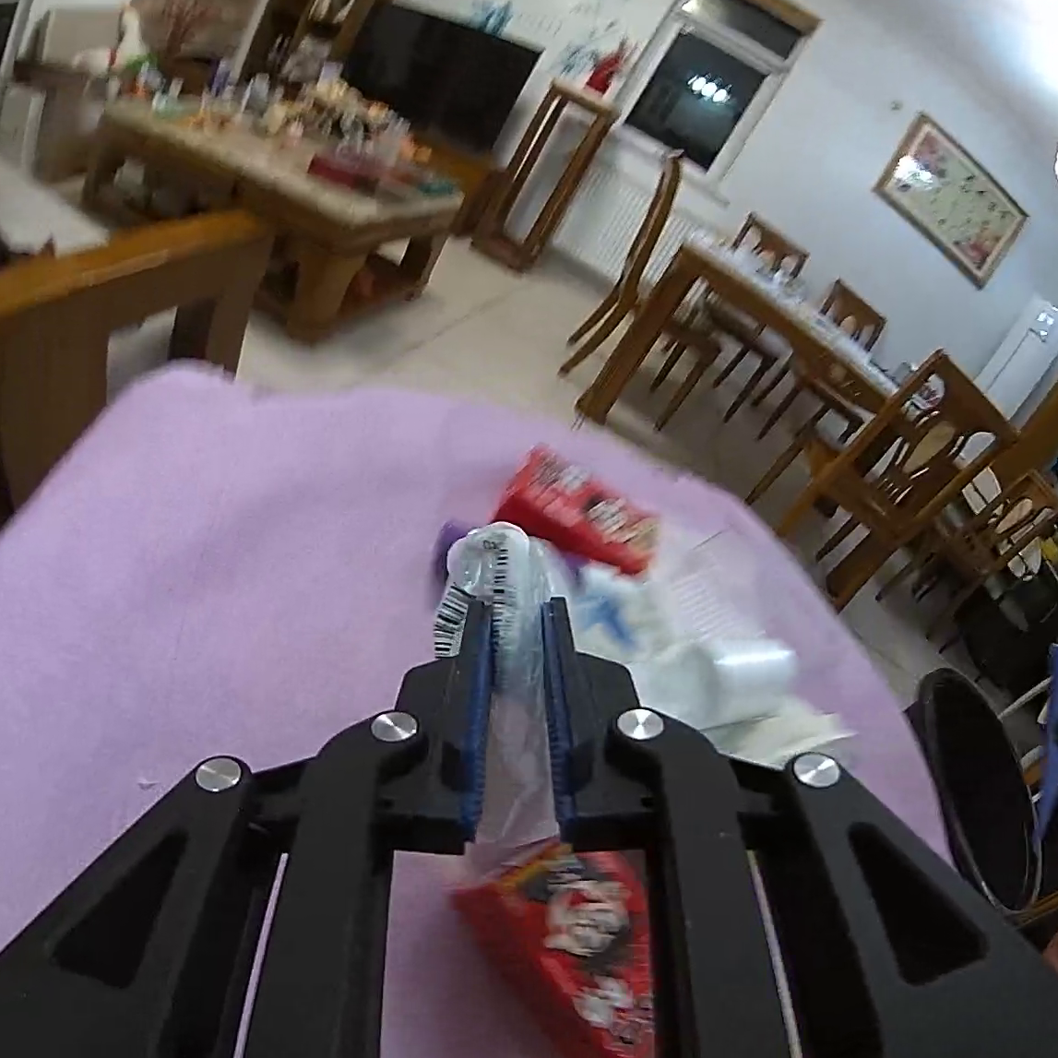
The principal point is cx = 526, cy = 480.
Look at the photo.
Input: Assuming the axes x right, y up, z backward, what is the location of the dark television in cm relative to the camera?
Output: (-36.7, 246.9, -284.1)
